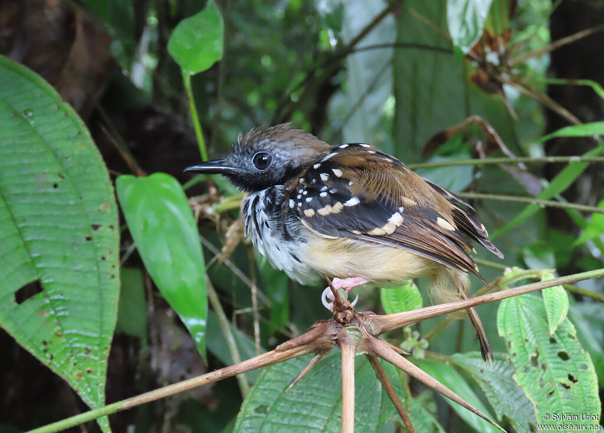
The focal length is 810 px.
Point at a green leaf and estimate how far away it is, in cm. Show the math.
Pixel: (168, 245)
Opposite edges: (143, 178), (204, 359)
Span in the image = √((204 - 143)² + (359 - 178)²) = 191 px
Actual span ≈ 5.6 cm
Distance from the camera = focal length × actual span / span in the image = 810 × 5.6 / 191 = 23.7 cm
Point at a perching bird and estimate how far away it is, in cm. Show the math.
Pixel: (350, 215)
Opposite edges: (189, 167), (483, 278)
Span in the image = √((483 - 189)² + (278 - 167)²) = 314 px
Actual span ≈ 9.9 cm
Distance from the camera = focal length × actual span / span in the image = 810 × 9.9 / 314 = 25.5 cm
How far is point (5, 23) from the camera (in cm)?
30.2
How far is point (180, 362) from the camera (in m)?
0.311
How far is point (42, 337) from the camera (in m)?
0.213
